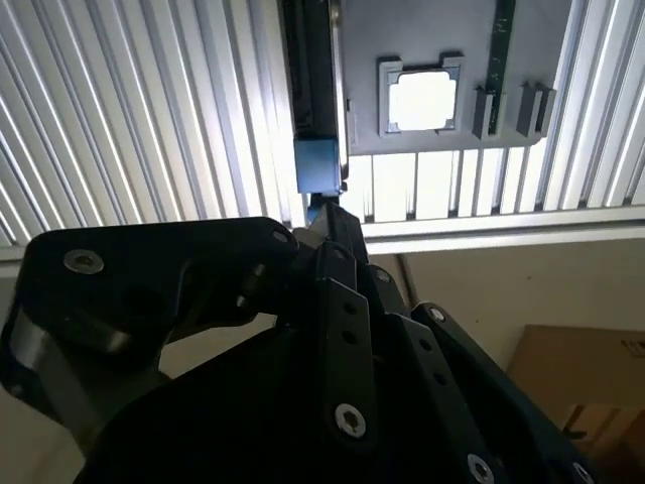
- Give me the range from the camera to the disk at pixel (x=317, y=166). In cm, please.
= 18.9
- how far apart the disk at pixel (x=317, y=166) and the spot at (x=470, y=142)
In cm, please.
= 19.7
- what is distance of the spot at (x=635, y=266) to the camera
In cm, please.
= 117.0
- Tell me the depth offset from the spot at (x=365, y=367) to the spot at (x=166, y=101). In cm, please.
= 25.2
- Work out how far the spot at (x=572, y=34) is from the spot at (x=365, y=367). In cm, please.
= 33.5
